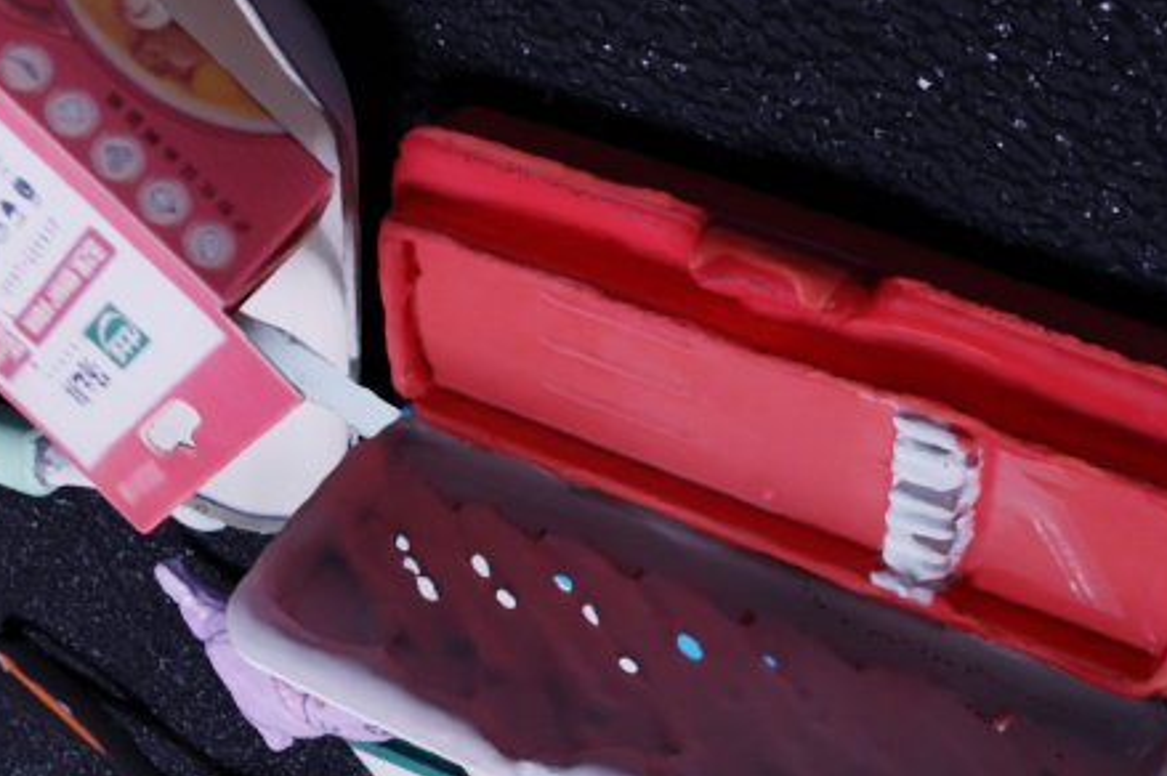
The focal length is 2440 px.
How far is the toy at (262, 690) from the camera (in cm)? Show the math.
Endpoints: (161, 561), (379, 742)
True size ~ 9.4 cm
Size in pixels = sqrt((379 - 161)**2 + (742 - 561)**2) = 283 px
Depth = focal length * true size / size in pixels = 2440 * 9.4 / 283 = 81.0 cm
